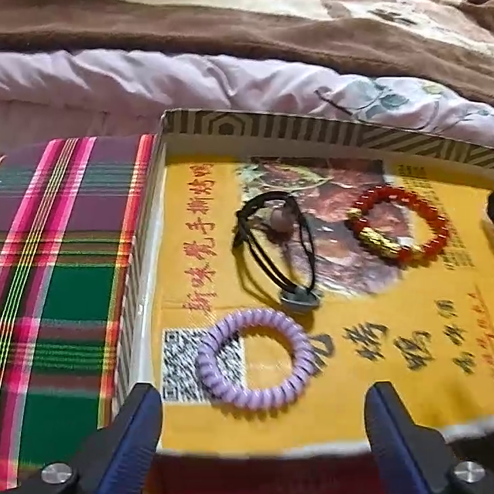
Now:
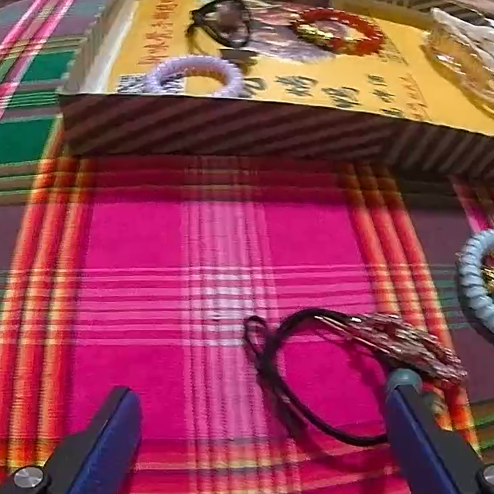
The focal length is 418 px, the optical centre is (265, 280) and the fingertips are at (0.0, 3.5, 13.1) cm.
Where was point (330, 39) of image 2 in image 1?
[397, 250]
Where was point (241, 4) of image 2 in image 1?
[294, 202]
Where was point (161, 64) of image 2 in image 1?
[213, 321]
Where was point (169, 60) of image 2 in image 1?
[222, 316]
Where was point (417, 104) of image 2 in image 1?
[486, 337]
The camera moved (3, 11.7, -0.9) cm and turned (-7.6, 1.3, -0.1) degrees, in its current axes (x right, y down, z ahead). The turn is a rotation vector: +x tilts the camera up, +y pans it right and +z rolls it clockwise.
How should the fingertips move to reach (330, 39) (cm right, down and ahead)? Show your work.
In image 1: (397, 250)
Lens distortion: too large to triangulate
Estimated depth ≈ 25.1 cm
Right of the camera ≈ 4.4 cm
Down from the camera ≈ -16.7 cm
Offset = (right, down, depth) - fingertips = (4.4, -16.7, 25.1) - (0.0, 3.5, 13.1) = (4.4, -20.2, 12.0) cm
Is that point where the fingertips would close? no
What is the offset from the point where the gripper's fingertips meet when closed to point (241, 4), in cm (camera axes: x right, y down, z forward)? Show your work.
In image 1: (294, 202)
Lens distortion: too large to triangulate
Estimated depth ≈ 23.5 cm
Right of the camera ≈ -1.6 cm
Down from the camera ≈ -18.5 cm
Offset = (right, down, depth) - fingertips = (-1.6, -18.5, 23.5) - (0.0, 3.5, 13.1) = (-1.6, -22.0, 10.4) cm
Is that point where the fingertips would close? no
